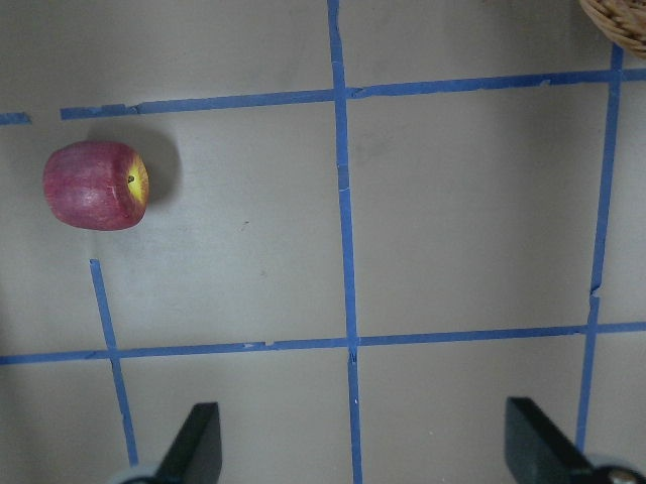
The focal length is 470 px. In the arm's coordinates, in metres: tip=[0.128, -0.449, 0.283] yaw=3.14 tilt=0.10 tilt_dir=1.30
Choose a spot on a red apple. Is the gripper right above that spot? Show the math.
Red apple: at (95, 180)
Where the gripper would land: (345, 241)
Error right in the image ≈ -0.196 m
Error up in the image ≈ 0.067 m
Image right, in the arm's axes = (cos(yaw), sin(yaw)) = (cos(3.14), sin(3.14)) = (-1.000, 0.002)
Image up, in the arm's axes = (-sin(yaw), cos(yaw)) = (-0.002, -1.000)
Move = error right × image right + error up × image up = -0.196 × (-1.000, 0.002) + 0.067 × (-0.002, -1.000) = (0.196, -0.067) m
Target = tip + move = (0.128, -0.449) + (0.196, -0.067) = (0.324, -0.516) m
Length of the move = √(0.196² + (-0.067)²) = 0.207 m
Lined up (within 0.02 m)? 0.207 ≥ 0.02, so no
